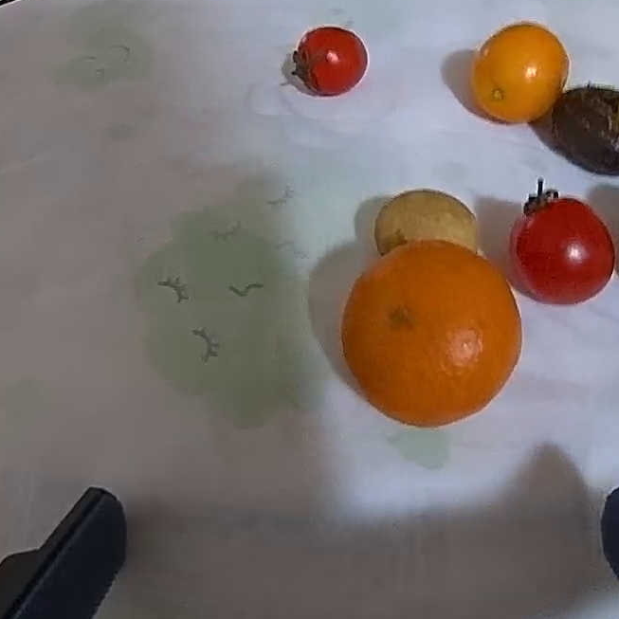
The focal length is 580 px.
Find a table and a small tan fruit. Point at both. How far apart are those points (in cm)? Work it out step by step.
Table: pixel (86, 362), depth: about 13.4 cm
Small tan fruit: pixel (425, 222), depth: about 14.4 cm
Gap in the image plane: about 9.2 cm
Depth gap = 14.4 - 13.4 = 1.0 cm
Straight-line distance = sqrt(gap in the image plane^2 + depth gap^2) = sqrt(9.2^2 + 1.0^2) = 9.3 cm
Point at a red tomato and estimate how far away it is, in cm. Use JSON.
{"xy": [562, 250], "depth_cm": 14.2}
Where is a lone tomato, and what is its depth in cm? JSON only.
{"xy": [330, 61], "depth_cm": 19.6}
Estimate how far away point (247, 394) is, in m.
0.13
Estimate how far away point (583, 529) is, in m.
0.12
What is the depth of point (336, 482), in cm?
12.2
